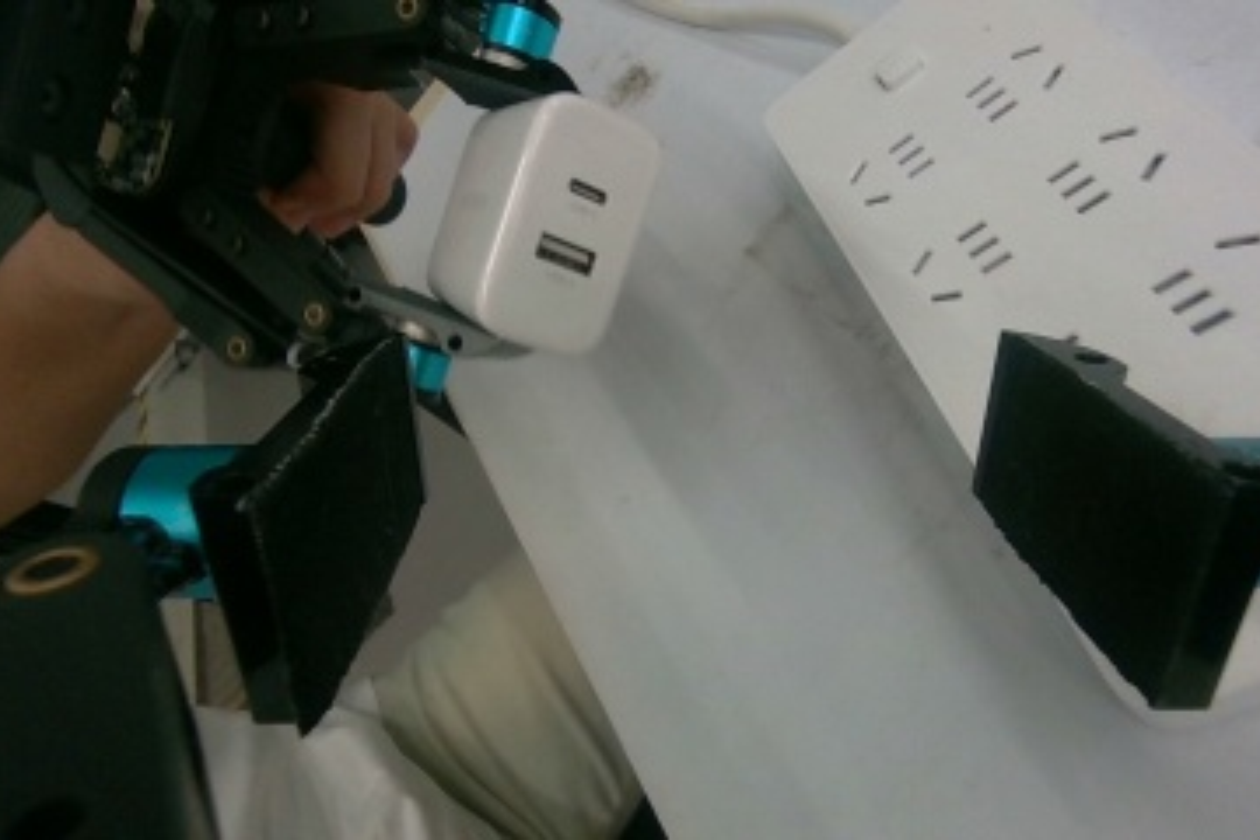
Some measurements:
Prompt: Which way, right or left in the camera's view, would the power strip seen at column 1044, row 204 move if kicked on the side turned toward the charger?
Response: right

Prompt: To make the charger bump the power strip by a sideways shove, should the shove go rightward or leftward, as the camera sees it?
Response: rightward

